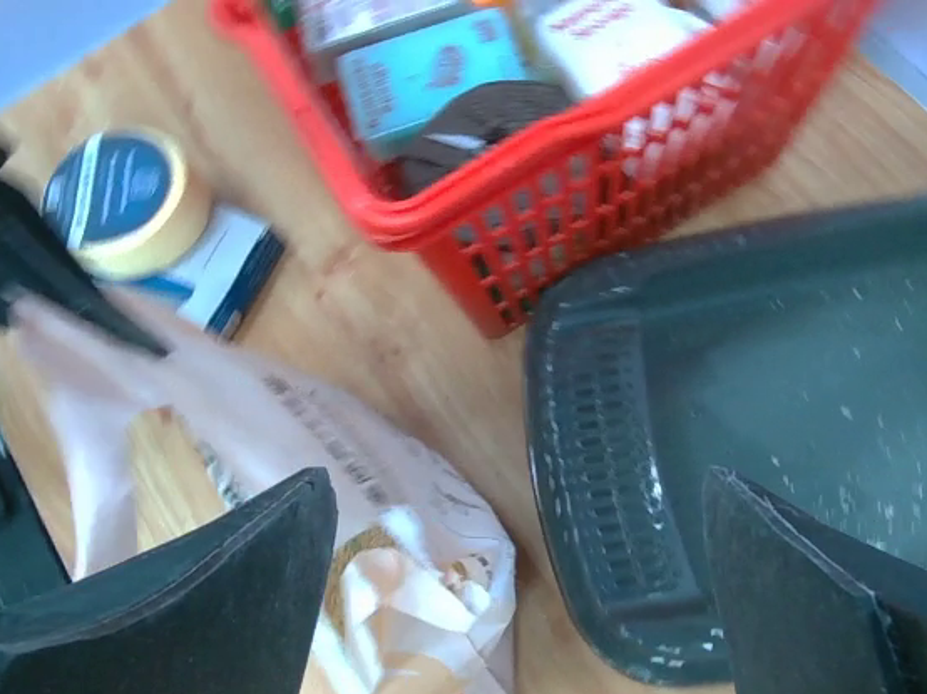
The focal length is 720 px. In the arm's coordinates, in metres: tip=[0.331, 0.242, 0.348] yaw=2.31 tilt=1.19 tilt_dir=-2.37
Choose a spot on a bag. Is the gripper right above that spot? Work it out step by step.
Bag: at (414, 648)
Spot straight below the gripper: (552, 574)
Offset right in the image ≈ -0.049 m
Offset up in the image ≈ -0.037 m
Image right, in the arm's axes = (cos(yaw), sin(yaw)) = (cos(2.31), sin(2.31)) = (-0.674, 0.739)
Image up, in the arm's axes = (-sin(yaw), cos(yaw)) = (-0.739, -0.674)
Move = offset right × image right + offset up × image up = -0.049 × (-0.674, 0.739) + (-0.037) × (-0.739, -0.674) = (0.060, -0.011) m
Goal = tip + move = (0.331, 0.242) + (0.060, -0.011) = (0.391, 0.231) m
Length of the move = √(0.060² + (-0.011)²) = 0.061 m
Lined up (within 0.02 m)? 0.061 ≥ 0.02, so no
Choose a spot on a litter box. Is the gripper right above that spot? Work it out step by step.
Litter box: at (926, 358)
Spot straight below the gripper: (552, 574)
Offset right in the image ≈ 0.251 m
Offset up in the image ≈ 0.140 m
Image right, in the arm's axes = (cos(yaw), sin(yaw)) = (cos(2.31), sin(2.31)) = (-0.674, 0.739)
Image up, in the arm's axes = (-sin(yaw), cos(yaw)) = (-0.739, -0.674)
Move = offset right × image right + offset up × image up = 0.251 × (-0.674, 0.739) + 0.140 × (-0.739, -0.674) = (-0.273, 0.091) m
Goal = tip + move = (0.331, 0.242) + (-0.273, 0.091) = (0.058, 0.333) m
Length of the move = √((-0.273)² + 0.091²) = 0.288 m
Lined up (within 0.02 m)? 0.288 ≥ 0.02, so no
